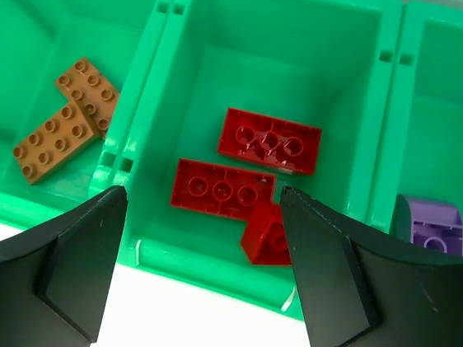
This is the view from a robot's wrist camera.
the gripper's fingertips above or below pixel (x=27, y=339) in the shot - above
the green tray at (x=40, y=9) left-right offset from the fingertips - 11.7 cm to the left
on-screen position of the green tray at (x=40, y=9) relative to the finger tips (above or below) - above
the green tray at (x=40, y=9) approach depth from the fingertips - 14.5 cm
